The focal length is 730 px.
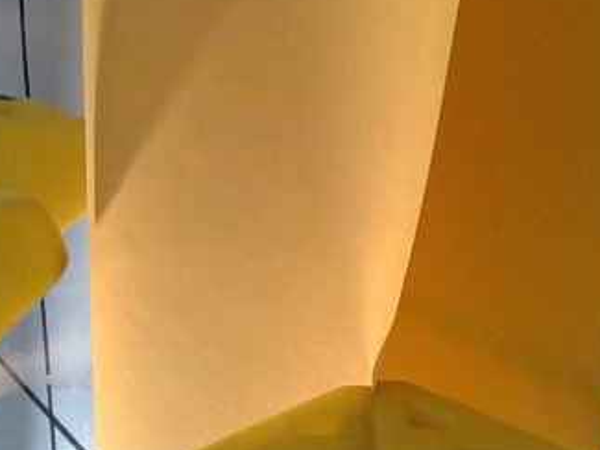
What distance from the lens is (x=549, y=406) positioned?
0.101 metres

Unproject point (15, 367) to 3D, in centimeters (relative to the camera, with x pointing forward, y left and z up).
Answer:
(29.5, 10.9, -5.4)

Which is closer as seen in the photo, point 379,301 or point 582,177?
point 582,177

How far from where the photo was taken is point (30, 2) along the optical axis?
220 mm

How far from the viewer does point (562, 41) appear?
88 millimetres

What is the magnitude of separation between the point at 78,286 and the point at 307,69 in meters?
0.147

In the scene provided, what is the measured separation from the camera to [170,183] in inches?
5.04

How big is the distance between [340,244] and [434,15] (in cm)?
3.8

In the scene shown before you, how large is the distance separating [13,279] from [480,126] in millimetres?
76

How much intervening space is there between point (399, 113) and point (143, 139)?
0.050 m

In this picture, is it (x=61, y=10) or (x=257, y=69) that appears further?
(x=61, y=10)

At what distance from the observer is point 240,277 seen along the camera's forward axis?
0.410ft

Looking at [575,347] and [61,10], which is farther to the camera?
[61,10]

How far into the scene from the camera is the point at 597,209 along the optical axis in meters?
0.089

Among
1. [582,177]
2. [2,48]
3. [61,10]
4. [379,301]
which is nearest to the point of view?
[582,177]

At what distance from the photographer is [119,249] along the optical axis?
14.0cm

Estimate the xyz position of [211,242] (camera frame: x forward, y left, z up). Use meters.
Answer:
(0.126, 0.015, -0.003)

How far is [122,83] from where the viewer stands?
12.8 centimetres

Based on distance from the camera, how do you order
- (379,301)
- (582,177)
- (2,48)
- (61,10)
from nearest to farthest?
(582,177)
(379,301)
(61,10)
(2,48)

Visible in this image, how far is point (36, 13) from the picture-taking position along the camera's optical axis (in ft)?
0.714

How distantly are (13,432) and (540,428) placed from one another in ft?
0.859

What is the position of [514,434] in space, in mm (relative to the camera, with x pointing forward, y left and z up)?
(76, -22, -22)

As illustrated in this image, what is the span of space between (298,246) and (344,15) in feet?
0.121
